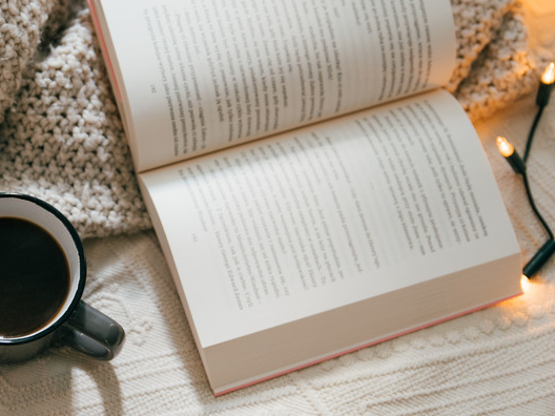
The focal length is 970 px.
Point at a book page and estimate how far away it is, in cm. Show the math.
Location: (328, 216)
Endpoints: (170, 254), (492, 175)
Apparent span = sqrt((492 - 170)^2 + (254 - 175)^2) = 332 px
Physical span ≈ 20.3 cm
Depth = focal length * physical span / apparent span = 970 * 20.3 / 332 = 59.3 cm
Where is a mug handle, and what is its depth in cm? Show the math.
Location: (93, 333)
Endpoints: (67, 320), (120, 347)
Apparent span = sqrt((120 - 67)^2 + (347 - 320)^2) = 59 px
Physical span ≈ 3.3 cm
Depth = focal length * physical span / apparent span = 970 * 3.3 / 59 = 54.3 cm
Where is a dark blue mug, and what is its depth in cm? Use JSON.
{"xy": [66, 311], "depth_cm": 52.3}
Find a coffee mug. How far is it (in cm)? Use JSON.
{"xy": [16, 282], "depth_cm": 54.7}
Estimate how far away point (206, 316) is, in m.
0.576
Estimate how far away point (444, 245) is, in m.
0.594
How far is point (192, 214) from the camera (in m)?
0.587
